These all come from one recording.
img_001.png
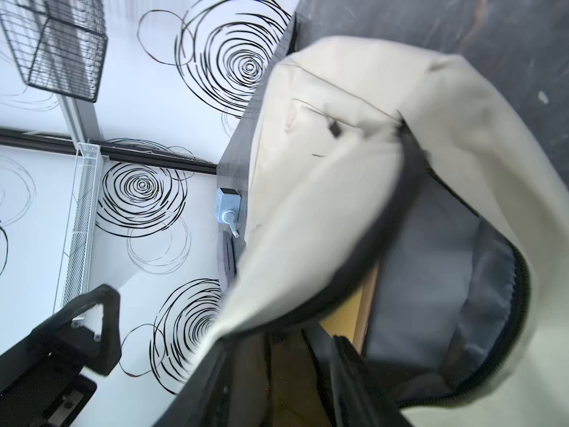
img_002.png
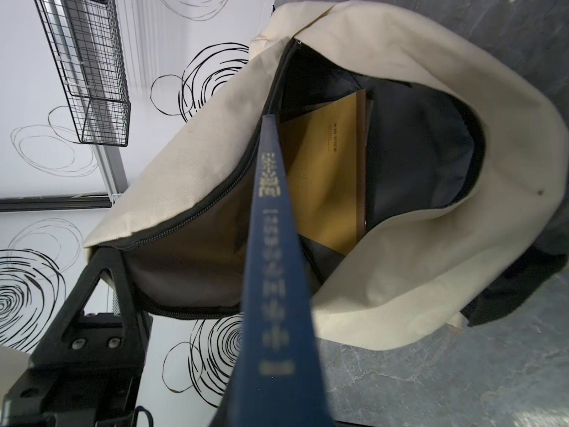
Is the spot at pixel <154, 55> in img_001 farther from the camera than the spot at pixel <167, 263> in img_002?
yes

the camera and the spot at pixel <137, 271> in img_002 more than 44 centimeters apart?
no

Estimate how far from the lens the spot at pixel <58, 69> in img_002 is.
around 48.1 centimeters

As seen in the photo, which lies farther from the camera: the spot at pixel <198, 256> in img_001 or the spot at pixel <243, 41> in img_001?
the spot at pixel <198, 256> in img_001

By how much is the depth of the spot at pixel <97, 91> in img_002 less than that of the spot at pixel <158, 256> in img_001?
21.4 centimeters

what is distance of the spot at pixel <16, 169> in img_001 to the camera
around 65.7 centimeters

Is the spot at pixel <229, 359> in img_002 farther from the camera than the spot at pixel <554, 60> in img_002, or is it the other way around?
the spot at pixel <229, 359> in img_002

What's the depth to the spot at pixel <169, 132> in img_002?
around 75.7 centimeters

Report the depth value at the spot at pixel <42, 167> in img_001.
around 68.7 centimeters

